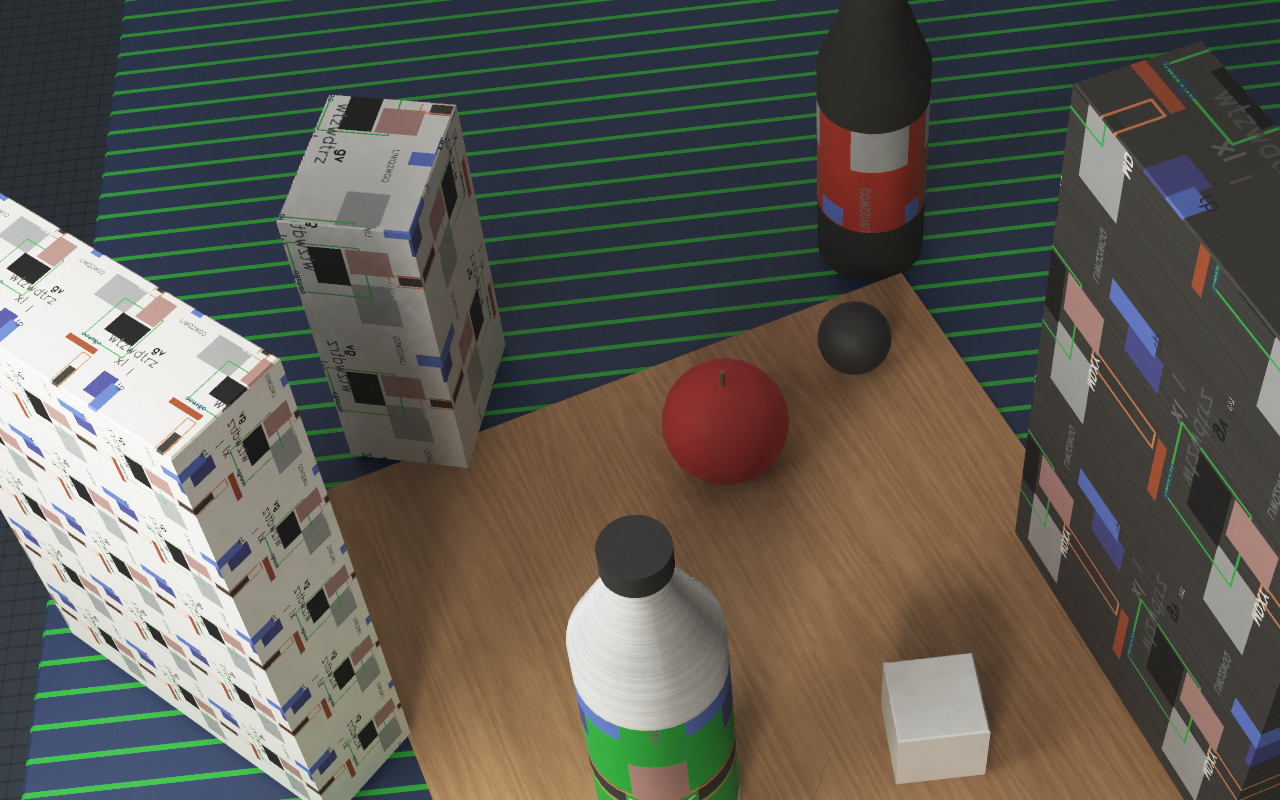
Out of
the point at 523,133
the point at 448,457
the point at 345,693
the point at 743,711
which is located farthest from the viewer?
the point at 523,133

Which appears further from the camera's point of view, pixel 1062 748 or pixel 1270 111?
pixel 1270 111

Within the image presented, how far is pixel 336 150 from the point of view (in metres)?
0.934

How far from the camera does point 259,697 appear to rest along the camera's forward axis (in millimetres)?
843

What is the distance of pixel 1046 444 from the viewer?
0.904m

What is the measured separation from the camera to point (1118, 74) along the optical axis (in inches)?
29.48

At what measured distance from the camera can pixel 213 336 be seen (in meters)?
0.728

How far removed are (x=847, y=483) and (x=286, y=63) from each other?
1.608 feet

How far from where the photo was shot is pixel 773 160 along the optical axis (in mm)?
1168

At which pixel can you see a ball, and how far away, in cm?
(854, 337), 102.9 cm

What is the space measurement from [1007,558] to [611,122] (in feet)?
1.283

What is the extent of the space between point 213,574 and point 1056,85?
65.7cm

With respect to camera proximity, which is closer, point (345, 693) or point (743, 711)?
point (345, 693)

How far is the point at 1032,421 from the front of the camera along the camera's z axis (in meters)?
0.911

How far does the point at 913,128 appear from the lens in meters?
1.019

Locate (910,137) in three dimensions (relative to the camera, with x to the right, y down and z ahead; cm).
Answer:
(14.2, -13.8, 102.3)

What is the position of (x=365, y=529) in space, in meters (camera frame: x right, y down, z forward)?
(-0.144, 0.068, 1.020)

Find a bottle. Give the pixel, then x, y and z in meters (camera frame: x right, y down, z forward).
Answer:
(652, 673), at (0.005, 0.108, 0.769)

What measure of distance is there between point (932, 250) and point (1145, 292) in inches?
14.48
